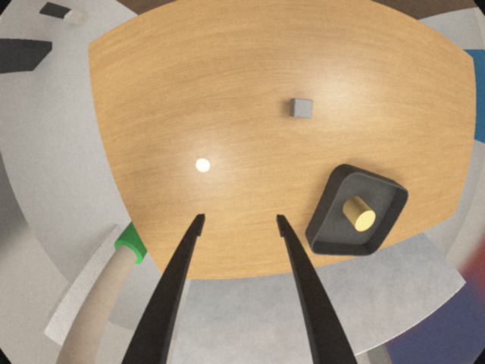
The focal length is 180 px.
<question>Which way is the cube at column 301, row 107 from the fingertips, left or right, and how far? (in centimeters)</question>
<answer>It comes to 8.8cm right.</answer>
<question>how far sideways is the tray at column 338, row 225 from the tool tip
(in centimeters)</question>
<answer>That's 21.6cm right.</answer>
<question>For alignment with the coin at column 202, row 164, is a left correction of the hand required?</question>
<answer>yes</answer>
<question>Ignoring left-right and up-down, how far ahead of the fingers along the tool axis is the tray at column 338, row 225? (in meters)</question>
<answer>Approximately 0.180m.</answer>
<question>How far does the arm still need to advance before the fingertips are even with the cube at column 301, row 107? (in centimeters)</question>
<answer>Something like 15.6cm.</answer>
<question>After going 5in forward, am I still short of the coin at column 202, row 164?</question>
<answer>yes</answer>
